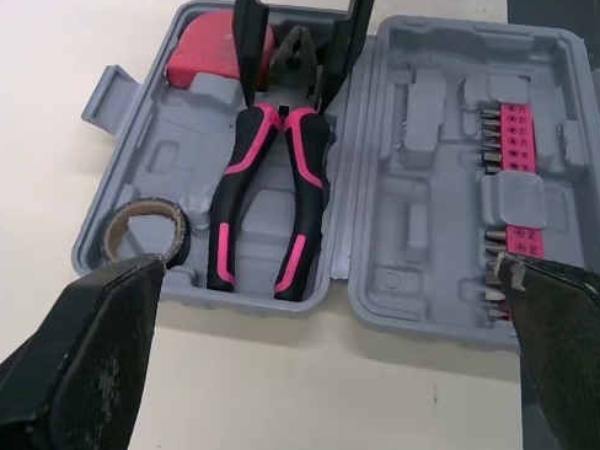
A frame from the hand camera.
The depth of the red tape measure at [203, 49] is 28.4 cm.
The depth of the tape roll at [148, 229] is 23.7 cm.
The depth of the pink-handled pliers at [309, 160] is 24.1 cm.
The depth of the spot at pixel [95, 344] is 6.5 cm.
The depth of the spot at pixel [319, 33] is 29.7 cm.
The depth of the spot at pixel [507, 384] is 20.8 cm.
